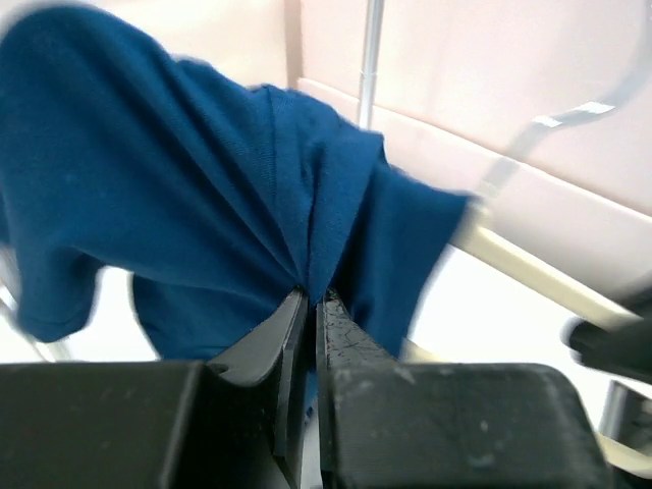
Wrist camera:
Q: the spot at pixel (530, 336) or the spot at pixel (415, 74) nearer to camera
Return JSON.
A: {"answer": "spot at pixel (530, 336)"}
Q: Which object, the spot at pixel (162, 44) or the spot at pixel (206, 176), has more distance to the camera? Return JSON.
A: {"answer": "spot at pixel (162, 44)"}
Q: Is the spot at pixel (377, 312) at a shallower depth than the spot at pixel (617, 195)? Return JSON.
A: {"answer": true}
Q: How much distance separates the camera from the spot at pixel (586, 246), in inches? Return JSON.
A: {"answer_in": 26.0}
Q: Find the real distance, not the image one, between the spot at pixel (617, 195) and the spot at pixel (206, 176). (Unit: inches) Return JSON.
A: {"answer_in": 26.2}
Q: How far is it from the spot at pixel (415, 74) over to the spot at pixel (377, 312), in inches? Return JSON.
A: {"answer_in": 25.9}
